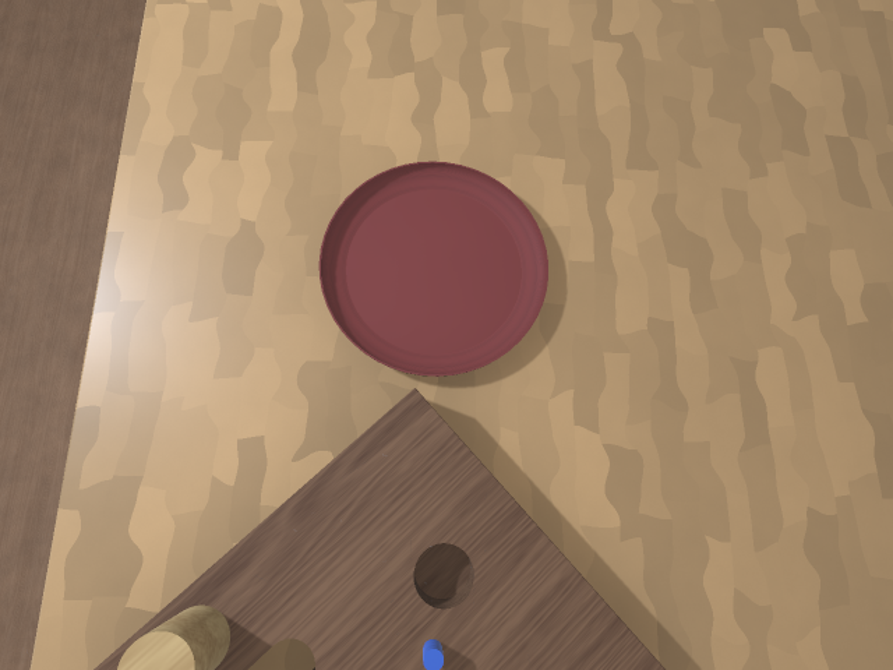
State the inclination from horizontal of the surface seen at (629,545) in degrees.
0°.
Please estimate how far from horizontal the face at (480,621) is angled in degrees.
0°.
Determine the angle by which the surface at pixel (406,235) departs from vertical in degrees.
90°.
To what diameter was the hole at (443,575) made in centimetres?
2.8 cm.
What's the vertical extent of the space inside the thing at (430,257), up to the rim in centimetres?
0.9 cm.
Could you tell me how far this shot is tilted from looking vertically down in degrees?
15°.
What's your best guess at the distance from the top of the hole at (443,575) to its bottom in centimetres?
1.8 cm.
